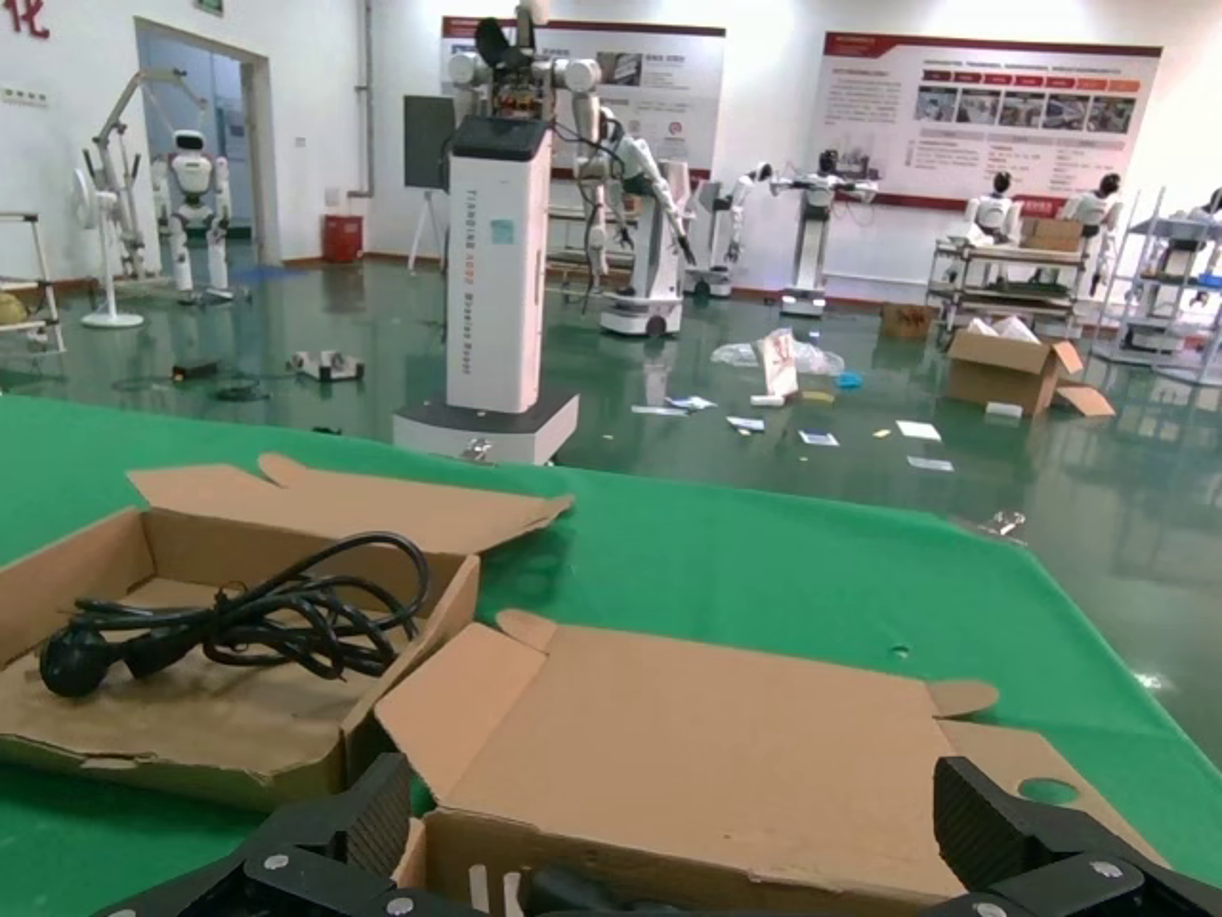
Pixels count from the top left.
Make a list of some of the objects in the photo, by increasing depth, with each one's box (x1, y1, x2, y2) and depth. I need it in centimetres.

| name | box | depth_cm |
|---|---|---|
| open brown cardboard box | [374, 611, 1149, 915] | 34.9 |
| black power cable | [40, 531, 430, 697] | 38.0 |
| open brown cardboard box | [0, 455, 571, 808] | 39.1 |
| white humanoid robot | [393, 0, 601, 464] | 269.1 |
| metal cart | [0, 212, 65, 355] | 417.9 |
| open brown cardboard box | [945, 331, 1115, 416] | 452.0 |
| clear plastic bag | [710, 342, 846, 376] | 488.2 |
| white standing fan | [73, 168, 145, 329] | 491.1 |
| white humanoid robot | [151, 130, 233, 302] | 533.4 |
| white humanoid robot | [579, 109, 695, 338] | 550.1 |
| white humanoid robot | [1058, 174, 1123, 296] | 567.1 |
| metal cart | [926, 239, 1086, 336] | 589.4 |
| white humanoid robot | [964, 170, 1022, 245] | 596.1 |
| wall poster | [811, 32, 1161, 216] | 644.1 |
| wall poster | [441, 17, 726, 178] | 672.5 |
| white humanoid robot | [769, 149, 878, 317] | 686.0 |
| red bin | [323, 214, 363, 264] | 689.9 |
| white humanoid robot | [685, 162, 773, 298] | 697.2 |

